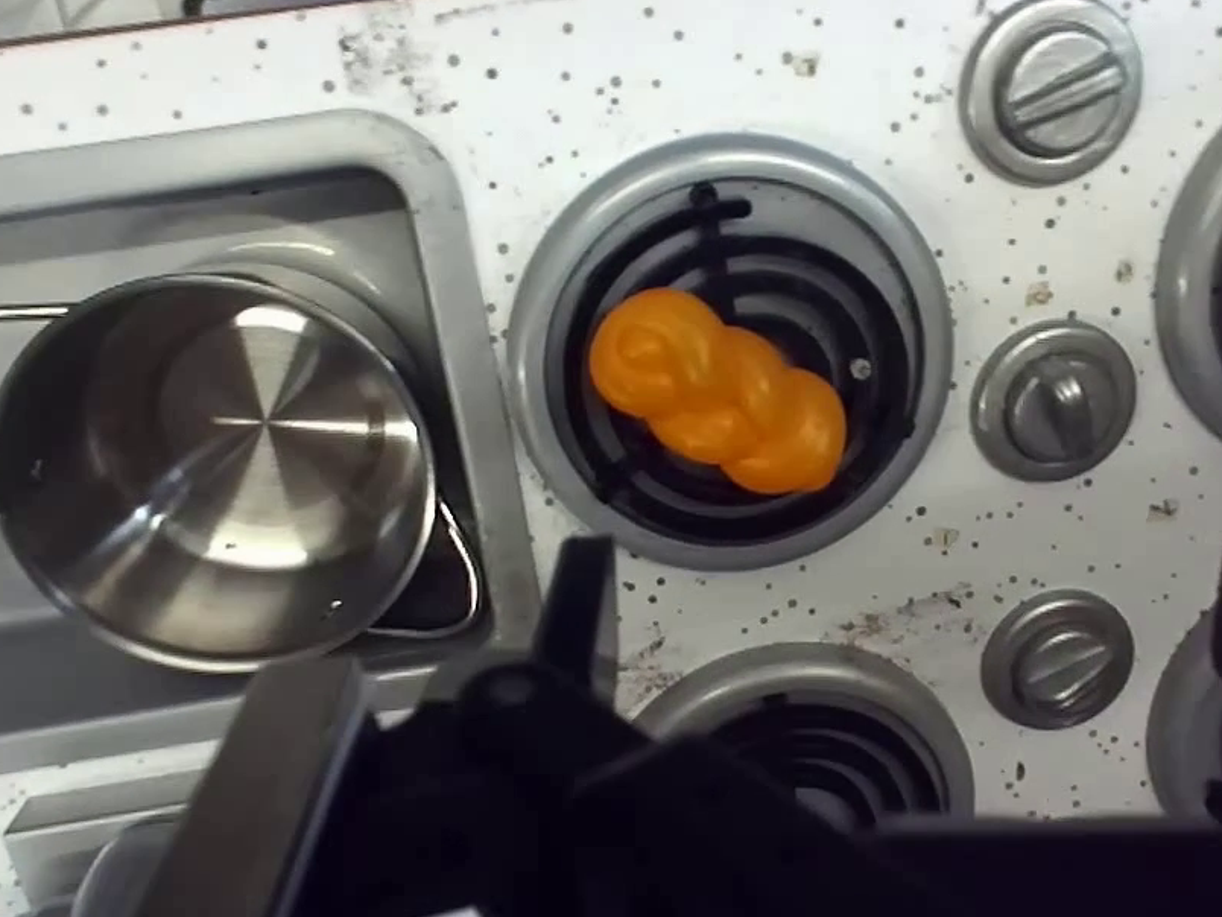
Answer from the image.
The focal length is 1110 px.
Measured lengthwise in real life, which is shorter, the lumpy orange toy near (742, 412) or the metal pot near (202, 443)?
The lumpy orange toy.
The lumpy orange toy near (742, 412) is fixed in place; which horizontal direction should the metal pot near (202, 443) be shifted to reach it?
Right.
